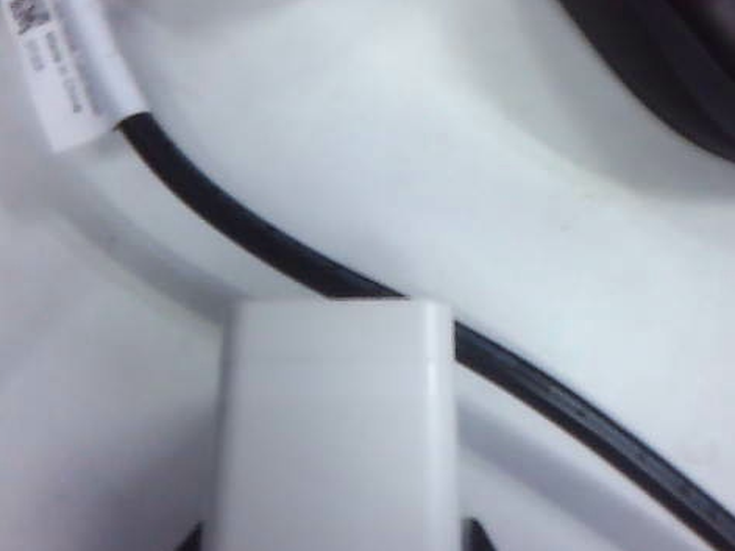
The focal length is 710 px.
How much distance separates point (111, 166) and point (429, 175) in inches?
2.64

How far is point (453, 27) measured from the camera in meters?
0.164

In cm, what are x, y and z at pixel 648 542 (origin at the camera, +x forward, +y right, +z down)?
(12.5, 4.9, 4.7)

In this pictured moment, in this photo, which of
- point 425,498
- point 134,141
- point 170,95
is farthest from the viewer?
point 170,95

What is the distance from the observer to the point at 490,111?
0.156 meters

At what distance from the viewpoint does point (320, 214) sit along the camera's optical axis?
148mm

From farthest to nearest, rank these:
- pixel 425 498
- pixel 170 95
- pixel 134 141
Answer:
1. pixel 170 95
2. pixel 134 141
3. pixel 425 498

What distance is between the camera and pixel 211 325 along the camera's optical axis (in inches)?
5.52

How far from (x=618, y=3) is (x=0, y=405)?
143mm

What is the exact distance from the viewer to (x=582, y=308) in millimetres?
140

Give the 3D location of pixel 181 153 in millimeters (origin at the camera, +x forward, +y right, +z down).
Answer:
(138, -36, -23)

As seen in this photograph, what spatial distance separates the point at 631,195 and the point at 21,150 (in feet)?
0.425

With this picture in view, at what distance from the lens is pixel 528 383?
0.127m

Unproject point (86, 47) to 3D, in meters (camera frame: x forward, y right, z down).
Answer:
(0.135, -0.052, -0.043)

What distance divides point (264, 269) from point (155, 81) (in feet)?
0.167

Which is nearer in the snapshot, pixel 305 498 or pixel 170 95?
pixel 305 498

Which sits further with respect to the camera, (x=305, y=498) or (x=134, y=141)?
(x=134, y=141)

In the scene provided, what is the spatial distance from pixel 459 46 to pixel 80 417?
0.111 m

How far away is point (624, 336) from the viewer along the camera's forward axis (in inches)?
5.40

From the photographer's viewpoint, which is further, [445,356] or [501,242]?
[501,242]

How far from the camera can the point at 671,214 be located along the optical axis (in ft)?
0.478

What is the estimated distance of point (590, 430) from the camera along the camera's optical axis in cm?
12.4
